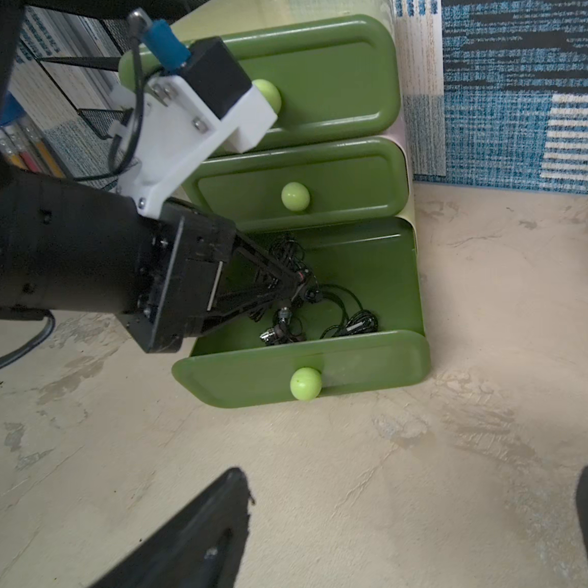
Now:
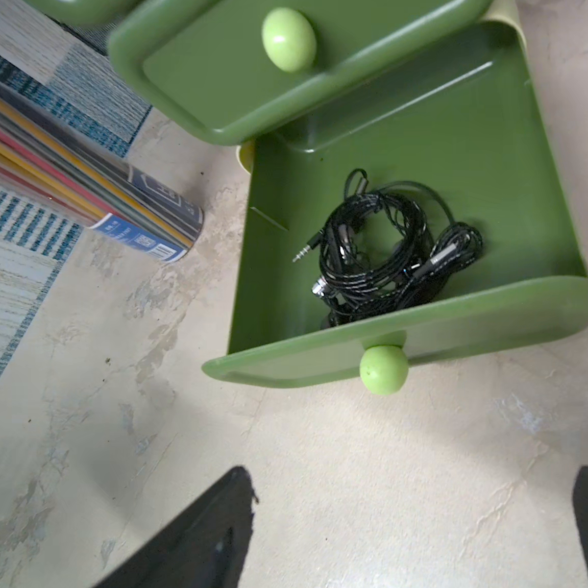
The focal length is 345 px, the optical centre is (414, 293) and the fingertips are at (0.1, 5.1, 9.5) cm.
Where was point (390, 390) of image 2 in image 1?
[310, 399]
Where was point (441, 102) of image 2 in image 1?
[367, 246]
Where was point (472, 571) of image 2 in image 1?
[338, 525]
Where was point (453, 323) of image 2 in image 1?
[354, 354]
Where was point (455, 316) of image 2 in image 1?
[356, 347]
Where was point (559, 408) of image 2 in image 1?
[407, 423]
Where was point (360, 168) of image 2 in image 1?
[308, 268]
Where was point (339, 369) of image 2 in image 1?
[266, 393]
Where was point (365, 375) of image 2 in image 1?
[295, 384]
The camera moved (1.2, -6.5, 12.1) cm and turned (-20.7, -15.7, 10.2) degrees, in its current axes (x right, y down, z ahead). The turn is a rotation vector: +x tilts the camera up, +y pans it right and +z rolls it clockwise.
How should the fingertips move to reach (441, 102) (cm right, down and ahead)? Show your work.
Same point in image 1: (367, 246)
Lens distortion: small
Without the rotation = (367, 246) rotated by (20.7, 15.7, -10.2) degrees = (442, 108)
Shift in y = 108 - 102 = 6 px, too small to triangulate
Estimated depth: about 26.7 cm
Right of the camera: about 2.1 cm
Down from the camera: about -13.8 cm
From the fingertips = (right, down, depth) - fingertips = (2.1, -13.8, 26.7) - (0.1, 5.1, 9.5) = (2.0, -18.9, 17.2) cm
Between the fingers? no
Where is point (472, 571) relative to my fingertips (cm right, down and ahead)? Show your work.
Same point in image 1: (338, 525)
Lens distortion: small
Without the rotation = (338, 525) rotated by (20.7, 15.7, -10.2) degrees = (464, 373)
Shift in y = 373 - 571 = -198 px
Pixels from centre = 373 - 293 = 80 px
Depth = (focal length * move down - pixels from centre * move ahead) / shift = (345 * (-6.5) - 80 * 12.1) / (-198) = (-2242.5 - 968) / (-198) = -3210.5 / (-198) = 16.2 cm
Right of the camera: about 2.7 cm
Down from the camera: about 12.2 cm
From the fingertips = (right, down, depth) - fingertips = (2.7, 12.2, 16.2) - (0.1, 5.1, 9.5) = (2.6, 7.1, 6.7) cm
Between the fingers? no
